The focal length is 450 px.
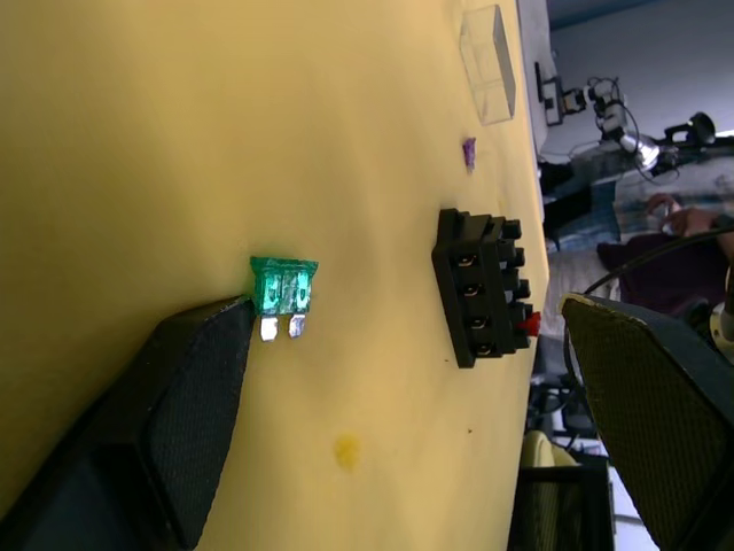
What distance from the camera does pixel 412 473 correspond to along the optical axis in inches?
6.19

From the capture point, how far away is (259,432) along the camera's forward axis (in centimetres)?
9.5

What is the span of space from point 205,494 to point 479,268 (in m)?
0.149

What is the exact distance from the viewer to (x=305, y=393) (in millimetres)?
111

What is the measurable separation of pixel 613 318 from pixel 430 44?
7.52 inches

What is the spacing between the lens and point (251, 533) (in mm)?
88

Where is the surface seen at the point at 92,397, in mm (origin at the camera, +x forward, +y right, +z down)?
(67, -41, 19)

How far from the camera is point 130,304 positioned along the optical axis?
7.4 centimetres

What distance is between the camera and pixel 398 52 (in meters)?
0.189

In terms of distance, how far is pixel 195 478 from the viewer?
0.066 m

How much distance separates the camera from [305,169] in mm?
121

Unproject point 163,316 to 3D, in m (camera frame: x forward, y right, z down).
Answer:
(0.079, -0.036, 0.007)

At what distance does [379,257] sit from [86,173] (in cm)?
9.6

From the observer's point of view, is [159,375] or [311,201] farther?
[311,201]

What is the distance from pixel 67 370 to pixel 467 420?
0.624ft

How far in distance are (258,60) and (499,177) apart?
271 mm

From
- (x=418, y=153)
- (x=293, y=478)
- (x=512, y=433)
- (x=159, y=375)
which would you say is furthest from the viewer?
(x=512, y=433)

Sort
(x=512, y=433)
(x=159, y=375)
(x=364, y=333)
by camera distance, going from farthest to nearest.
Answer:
(x=512, y=433) → (x=364, y=333) → (x=159, y=375)

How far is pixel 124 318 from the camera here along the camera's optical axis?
7.2cm

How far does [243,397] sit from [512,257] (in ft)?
0.453

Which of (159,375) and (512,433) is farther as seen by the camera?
(512,433)

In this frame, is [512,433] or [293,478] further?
[512,433]

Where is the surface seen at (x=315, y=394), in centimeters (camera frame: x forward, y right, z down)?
(11.4, -1.3, 3.0)
